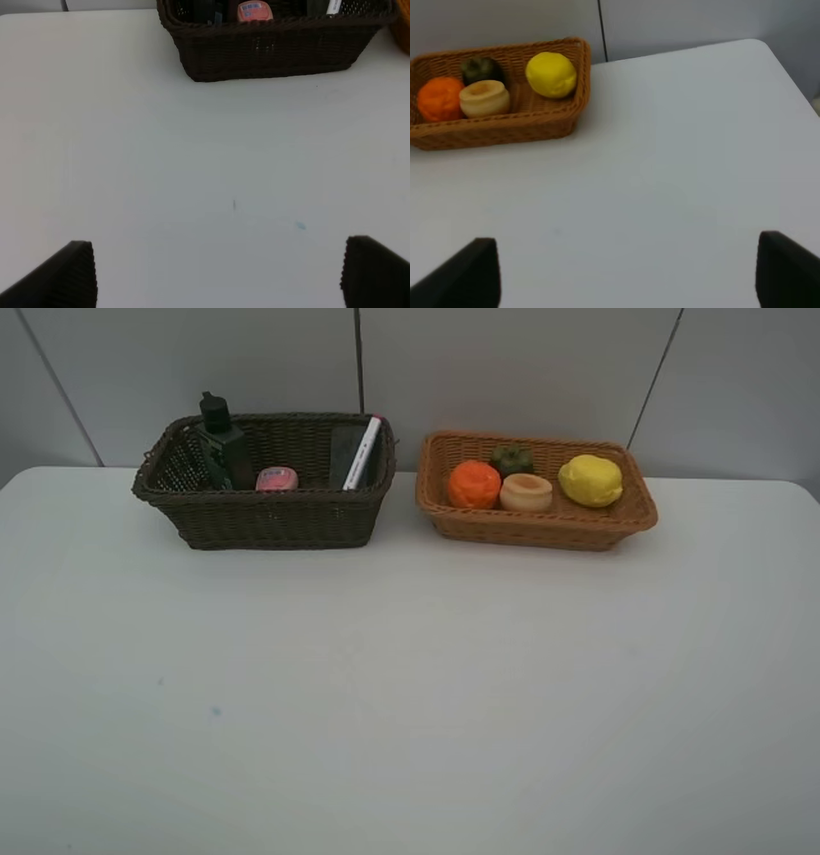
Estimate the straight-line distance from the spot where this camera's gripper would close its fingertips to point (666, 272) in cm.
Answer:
30.3

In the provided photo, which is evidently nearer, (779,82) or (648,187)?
(648,187)

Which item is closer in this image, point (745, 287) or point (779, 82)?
point (745, 287)

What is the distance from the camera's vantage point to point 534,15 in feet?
2.195

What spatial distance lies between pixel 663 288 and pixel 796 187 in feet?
0.668

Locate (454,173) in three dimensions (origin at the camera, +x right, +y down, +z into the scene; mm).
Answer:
(-222, 24, 544)

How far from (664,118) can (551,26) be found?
27.7 cm

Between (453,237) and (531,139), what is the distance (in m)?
0.173

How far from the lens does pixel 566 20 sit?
0.680 metres

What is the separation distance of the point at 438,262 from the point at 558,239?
0.455ft

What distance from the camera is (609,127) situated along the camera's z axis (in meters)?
0.576

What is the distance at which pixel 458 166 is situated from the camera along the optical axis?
553mm

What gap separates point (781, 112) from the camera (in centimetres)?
55.5

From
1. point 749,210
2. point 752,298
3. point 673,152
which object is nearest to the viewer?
point 752,298

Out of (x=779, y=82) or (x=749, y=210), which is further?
(x=779, y=82)

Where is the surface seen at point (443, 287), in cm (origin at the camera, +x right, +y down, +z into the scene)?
(-3.8, 3.0, 8.8)

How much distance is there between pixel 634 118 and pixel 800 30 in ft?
1.243

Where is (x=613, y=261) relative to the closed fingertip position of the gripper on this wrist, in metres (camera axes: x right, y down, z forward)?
(-0.004, 0.083, 0.301)

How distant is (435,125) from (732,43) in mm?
511

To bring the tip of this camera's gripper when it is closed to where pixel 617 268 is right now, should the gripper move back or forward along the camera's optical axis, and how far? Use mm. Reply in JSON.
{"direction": "forward", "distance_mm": 295}

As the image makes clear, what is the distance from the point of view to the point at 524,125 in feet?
1.703

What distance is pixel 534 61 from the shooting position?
1.902 feet

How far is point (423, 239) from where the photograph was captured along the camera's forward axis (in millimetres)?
471

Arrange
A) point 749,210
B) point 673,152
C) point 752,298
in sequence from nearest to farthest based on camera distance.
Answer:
point 752,298 → point 749,210 → point 673,152

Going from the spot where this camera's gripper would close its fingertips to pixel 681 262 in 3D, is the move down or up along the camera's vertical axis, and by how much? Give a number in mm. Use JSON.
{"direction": "down", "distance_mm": 82}

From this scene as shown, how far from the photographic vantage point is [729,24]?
698mm

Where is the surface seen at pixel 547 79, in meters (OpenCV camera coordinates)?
(-0.098, -0.114, 0.571)
